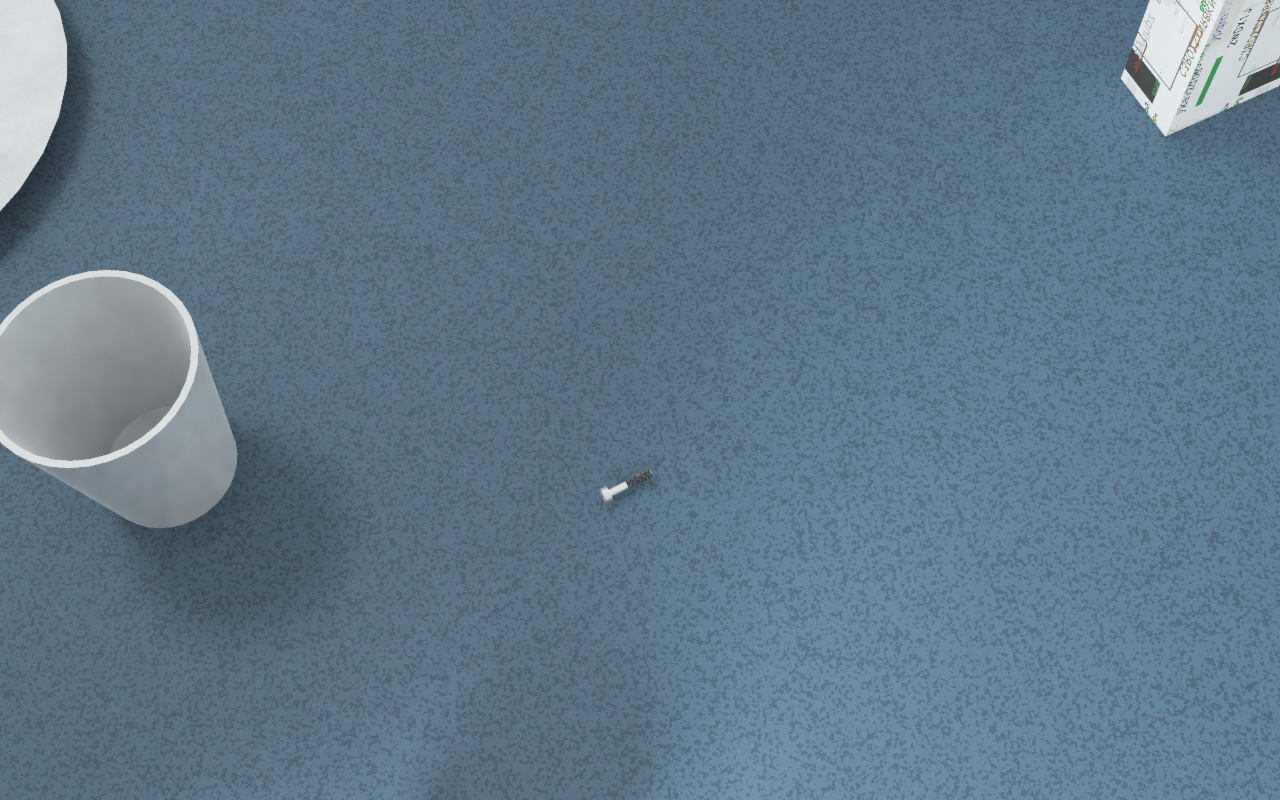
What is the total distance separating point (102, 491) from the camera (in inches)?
24.88

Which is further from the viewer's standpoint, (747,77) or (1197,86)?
(747,77)

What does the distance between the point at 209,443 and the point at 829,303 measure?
288 mm

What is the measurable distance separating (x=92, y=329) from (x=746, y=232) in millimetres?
302

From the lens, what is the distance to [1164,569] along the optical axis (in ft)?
2.169

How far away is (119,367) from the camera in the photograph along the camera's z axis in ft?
2.246

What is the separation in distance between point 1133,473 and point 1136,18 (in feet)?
0.833

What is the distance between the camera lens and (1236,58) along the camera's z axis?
2.355ft

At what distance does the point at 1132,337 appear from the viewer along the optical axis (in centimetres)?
71.0

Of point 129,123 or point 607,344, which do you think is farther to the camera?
point 129,123

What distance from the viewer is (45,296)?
0.634 m

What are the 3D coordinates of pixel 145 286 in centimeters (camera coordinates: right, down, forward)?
(-20.3, -4.7, 63.4)

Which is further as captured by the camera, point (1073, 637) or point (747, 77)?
point (747, 77)

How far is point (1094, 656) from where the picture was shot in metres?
0.646

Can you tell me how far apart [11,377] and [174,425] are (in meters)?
0.080

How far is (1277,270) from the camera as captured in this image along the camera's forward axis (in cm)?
72.1

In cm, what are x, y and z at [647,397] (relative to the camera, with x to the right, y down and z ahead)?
(0.3, -0.1, 70.9)
